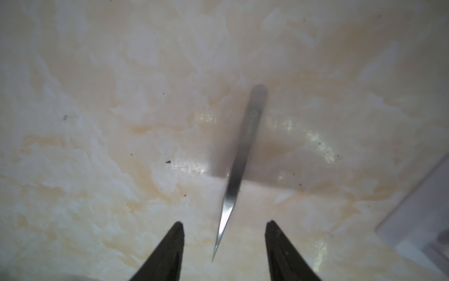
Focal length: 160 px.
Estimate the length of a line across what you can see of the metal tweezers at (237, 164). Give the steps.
Physical size ≈ 13.2 cm
Opposite edges: (215, 241), (262, 84)
Size in the image = √((262 − 215)² + (241 − 84)²) = 164 px
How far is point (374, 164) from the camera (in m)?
0.106
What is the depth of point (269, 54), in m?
0.097
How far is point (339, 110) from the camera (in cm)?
10.0
